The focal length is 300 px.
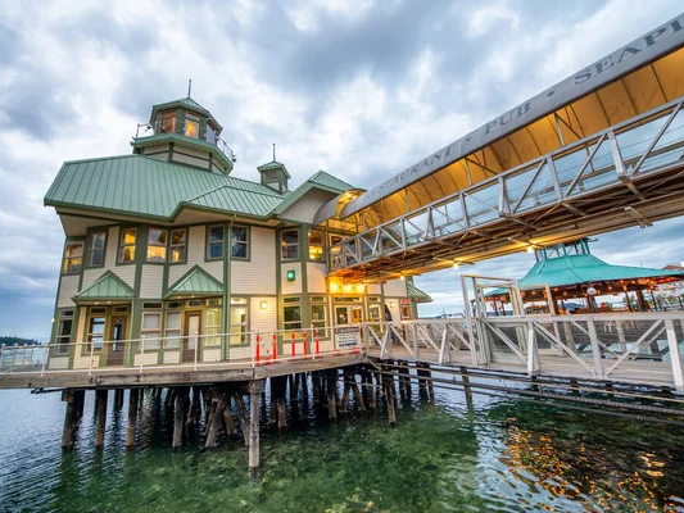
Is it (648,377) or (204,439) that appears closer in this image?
(648,377)

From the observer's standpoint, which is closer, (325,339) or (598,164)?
(598,164)

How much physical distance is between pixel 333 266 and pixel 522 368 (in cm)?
997

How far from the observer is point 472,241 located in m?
11.0

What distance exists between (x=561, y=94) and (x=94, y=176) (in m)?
18.7

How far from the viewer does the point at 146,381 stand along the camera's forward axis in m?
9.89

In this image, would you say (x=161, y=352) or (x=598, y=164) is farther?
(x=161, y=352)

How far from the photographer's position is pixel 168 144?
18.8 metres

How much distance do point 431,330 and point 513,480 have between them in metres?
4.83

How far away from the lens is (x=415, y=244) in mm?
11574

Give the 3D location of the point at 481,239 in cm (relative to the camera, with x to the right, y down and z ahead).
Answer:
(489, -61, 1076)

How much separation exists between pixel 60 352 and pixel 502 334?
57.1 feet

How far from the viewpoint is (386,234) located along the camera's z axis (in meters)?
12.7

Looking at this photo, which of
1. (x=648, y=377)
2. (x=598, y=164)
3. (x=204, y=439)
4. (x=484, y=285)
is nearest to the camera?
(x=648, y=377)

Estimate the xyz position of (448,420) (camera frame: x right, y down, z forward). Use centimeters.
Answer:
(474, 729, 1365)

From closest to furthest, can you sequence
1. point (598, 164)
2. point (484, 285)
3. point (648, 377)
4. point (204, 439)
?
point (648, 377) → point (598, 164) → point (484, 285) → point (204, 439)

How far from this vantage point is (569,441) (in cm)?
1070

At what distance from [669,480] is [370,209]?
13894mm

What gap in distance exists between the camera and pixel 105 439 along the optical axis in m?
13.1

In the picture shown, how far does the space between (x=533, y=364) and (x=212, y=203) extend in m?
13.4

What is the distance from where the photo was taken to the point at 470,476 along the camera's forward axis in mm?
8693

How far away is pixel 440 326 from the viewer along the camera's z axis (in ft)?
40.2

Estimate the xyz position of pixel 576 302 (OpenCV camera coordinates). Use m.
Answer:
(22.86, 4.43, 30.19)
